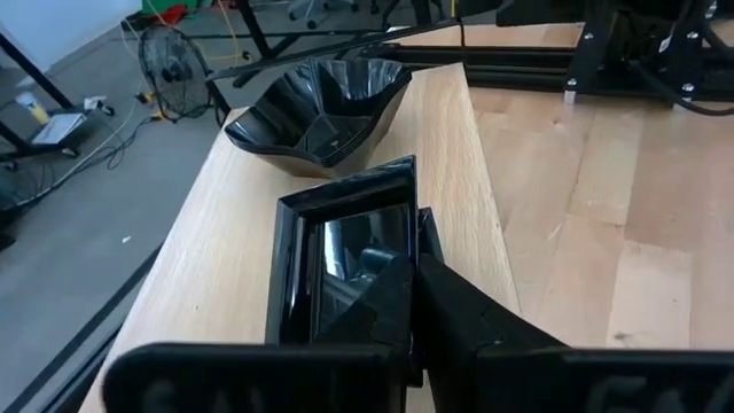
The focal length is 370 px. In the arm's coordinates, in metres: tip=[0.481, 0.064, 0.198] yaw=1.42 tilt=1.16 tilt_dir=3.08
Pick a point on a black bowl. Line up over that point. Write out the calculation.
Black bowl: at (314, 125)
Where the gripper would land: below the image
Gap right in the image ≈ -0.057 m
Gap up in the image ≈ 0.161 m
Image right, in the arm's axes = (cos(yaw), sin(yaw)) = (cos(1.42), sin(1.42)) = (0.150, 0.989)
Image up, in the arm's axes = (-sin(yaw), cos(yaw)) = (-0.989, 0.150)
Move = gap right * image right + gap up * image up = -0.057 * (0.150, 0.989) + 0.161 * (-0.989, 0.150) = (-0.168, -0.032) m
Target = tip + move = (0.481, 0.064) + (-0.168, -0.032) = (0.313, 0.032) m
Distance to move = sqrt((-0.168)^2 + (-0.032)^2) = 0.171 m
Lined up before the move (within 0.02 m)? 0.171 >= 0.02, so no
